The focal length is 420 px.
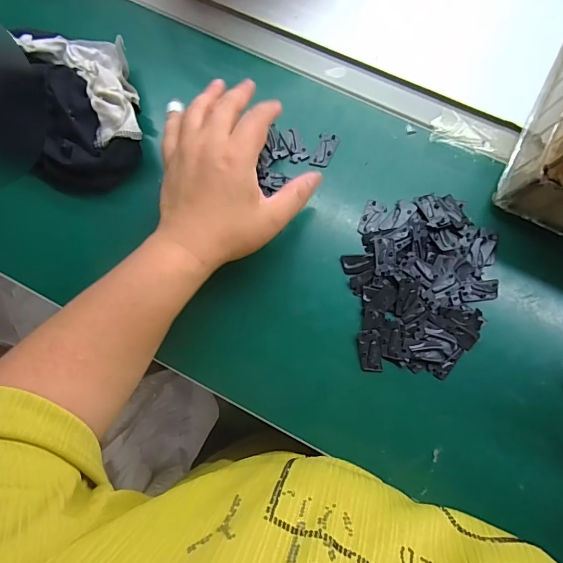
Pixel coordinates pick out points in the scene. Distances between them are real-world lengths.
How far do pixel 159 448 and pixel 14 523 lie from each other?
0.791 meters

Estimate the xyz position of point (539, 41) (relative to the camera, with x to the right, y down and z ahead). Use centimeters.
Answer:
(23.9, -22.2, 40.1)

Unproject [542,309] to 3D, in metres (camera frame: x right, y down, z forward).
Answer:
(0.221, 0.024, 0.359)

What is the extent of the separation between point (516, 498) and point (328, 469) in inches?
7.26

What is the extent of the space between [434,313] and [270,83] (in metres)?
0.264

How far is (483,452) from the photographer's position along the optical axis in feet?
1.118

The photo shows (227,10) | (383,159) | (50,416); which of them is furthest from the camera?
(227,10)

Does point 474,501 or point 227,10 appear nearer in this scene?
point 474,501

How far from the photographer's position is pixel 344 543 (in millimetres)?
206

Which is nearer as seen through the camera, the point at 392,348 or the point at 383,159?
the point at 392,348

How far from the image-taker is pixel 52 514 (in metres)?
0.189

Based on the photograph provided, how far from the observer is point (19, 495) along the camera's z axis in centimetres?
19.9

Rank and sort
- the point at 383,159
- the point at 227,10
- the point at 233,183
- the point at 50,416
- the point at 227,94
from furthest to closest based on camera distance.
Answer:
the point at 227,10 → the point at 383,159 → the point at 227,94 → the point at 233,183 → the point at 50,416

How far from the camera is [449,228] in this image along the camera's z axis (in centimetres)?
36.4

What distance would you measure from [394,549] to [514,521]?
0.564ft

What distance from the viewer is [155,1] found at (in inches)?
17.05

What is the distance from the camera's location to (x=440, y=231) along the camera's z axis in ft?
1.193

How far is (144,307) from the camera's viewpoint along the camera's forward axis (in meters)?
0.291

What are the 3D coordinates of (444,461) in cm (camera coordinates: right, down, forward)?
(13.2, 14.6, 33.8)

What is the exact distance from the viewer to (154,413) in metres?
0.885

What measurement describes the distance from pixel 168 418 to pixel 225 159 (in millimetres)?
754

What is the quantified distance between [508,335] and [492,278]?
0.161ft

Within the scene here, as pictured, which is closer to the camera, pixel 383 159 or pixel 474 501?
pixel 474 501
